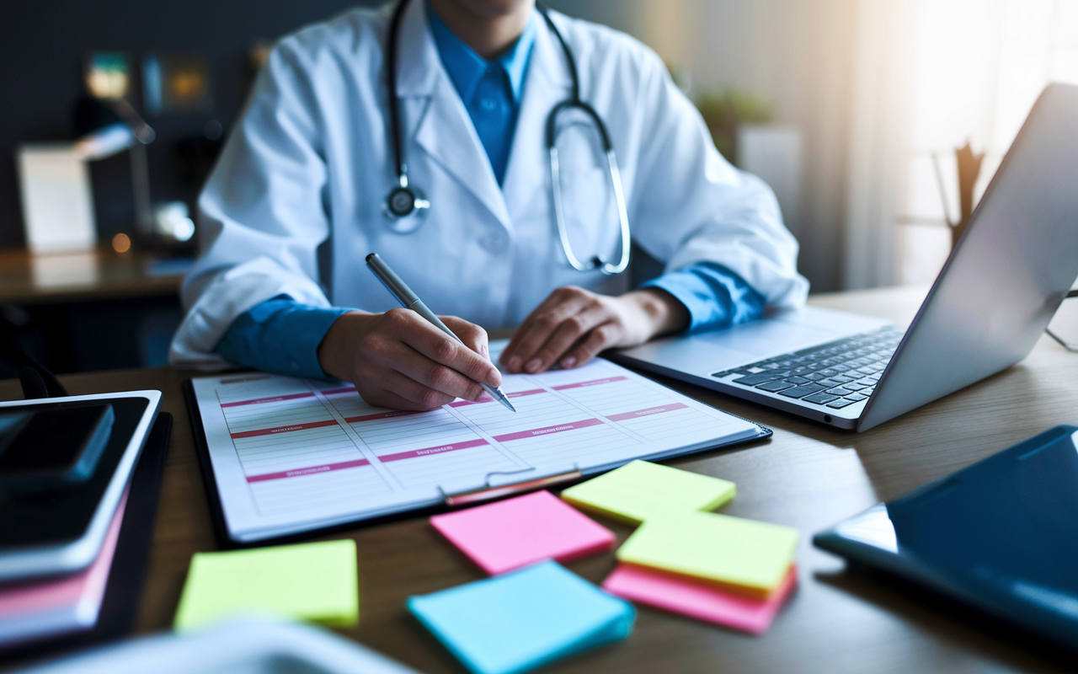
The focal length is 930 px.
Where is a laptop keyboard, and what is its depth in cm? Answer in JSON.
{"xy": [826, 369], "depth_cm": 65.2}
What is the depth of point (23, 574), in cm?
36.8
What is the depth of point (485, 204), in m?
0.916
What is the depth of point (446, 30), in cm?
95.9
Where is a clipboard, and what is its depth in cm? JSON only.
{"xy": [446, 497], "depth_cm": 45.9}
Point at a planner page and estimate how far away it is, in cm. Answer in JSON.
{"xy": [429, 450], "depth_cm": 51.8}
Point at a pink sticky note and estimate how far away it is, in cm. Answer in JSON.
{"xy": [700, 596], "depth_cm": 38.5}
